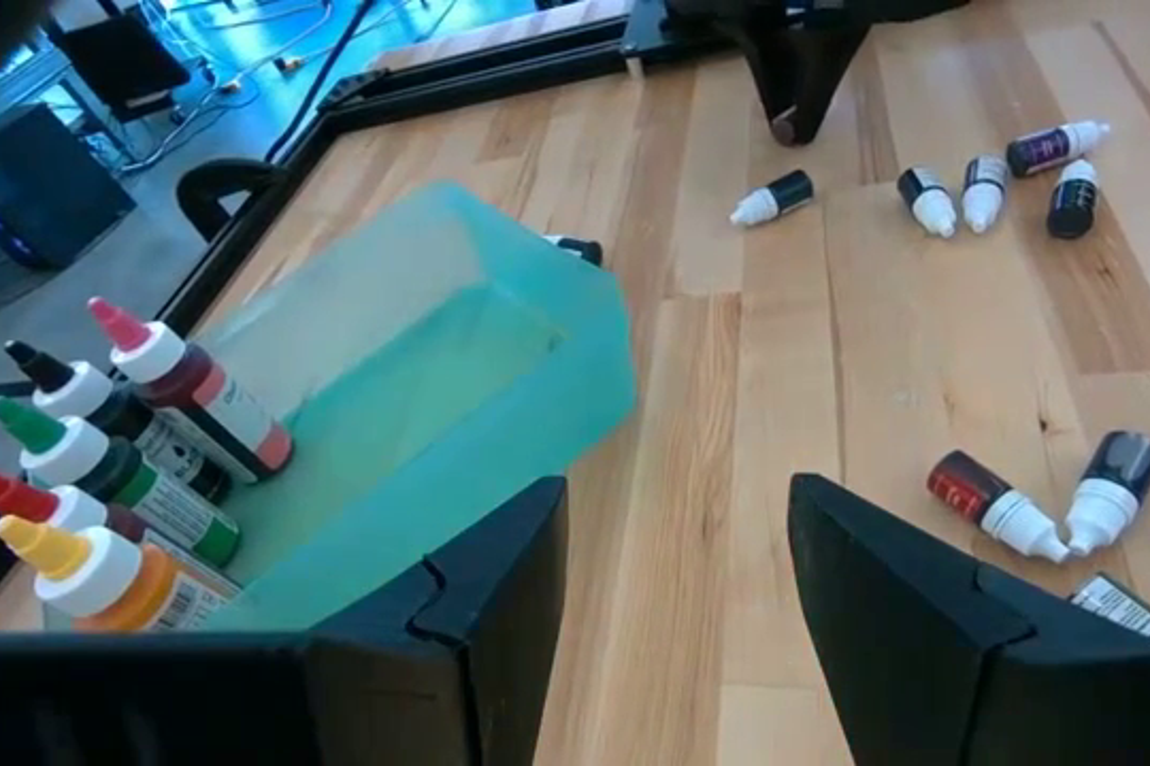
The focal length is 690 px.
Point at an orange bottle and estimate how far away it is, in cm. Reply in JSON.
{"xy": [111, 581], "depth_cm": 22.8}
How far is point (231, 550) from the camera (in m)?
0.339
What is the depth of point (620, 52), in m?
0.563
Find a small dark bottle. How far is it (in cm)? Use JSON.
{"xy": [1114, 486], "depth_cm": 22.8}
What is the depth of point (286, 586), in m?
0.248
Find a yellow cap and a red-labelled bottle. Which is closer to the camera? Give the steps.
Yellow cap: at (54, 550), depth ≈ 22.1 cm
Red-labelled bottle: at (192, 392), depth ≈ 32.4 cm
Compare the depths: 22.1 < 32.4
Closer: yellow cap
